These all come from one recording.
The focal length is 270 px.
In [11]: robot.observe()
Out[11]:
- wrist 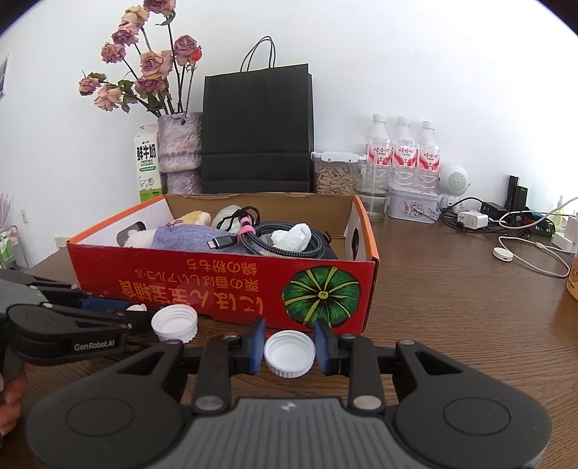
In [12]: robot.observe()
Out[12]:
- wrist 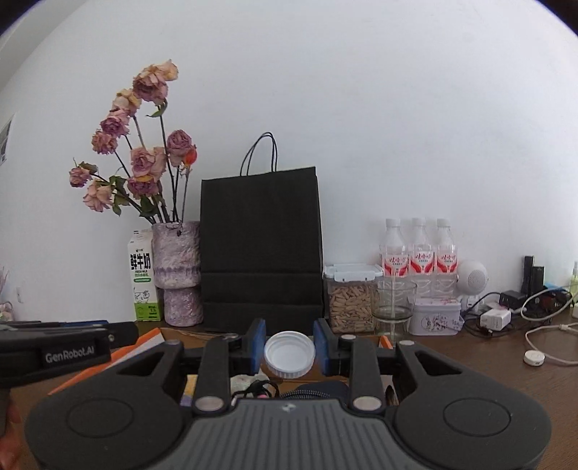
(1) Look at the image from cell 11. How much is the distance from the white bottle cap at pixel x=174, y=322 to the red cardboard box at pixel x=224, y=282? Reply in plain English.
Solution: Measured point to point, the white bottle cap at pixel x=174, y=322 and the red cardboard box at pixel x=224, y=282 are 5.8 cm apart.
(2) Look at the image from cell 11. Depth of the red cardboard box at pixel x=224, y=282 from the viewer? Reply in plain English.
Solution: The red cardboard box at pixel x=224, y=282 has a depth from the camera of 21.1 cm.
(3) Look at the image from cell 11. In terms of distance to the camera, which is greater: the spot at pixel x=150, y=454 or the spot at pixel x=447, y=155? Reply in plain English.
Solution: Of the spot at pixel x=150, y=454 and the spot at pixel x=447, y=155, the one sitting further away is the spot at pixel x=447, y=155.
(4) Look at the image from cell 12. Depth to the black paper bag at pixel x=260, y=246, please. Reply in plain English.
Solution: The z-distance from the camera to the black paper bag at pixel x=260, y=246 is 53.1 cm.
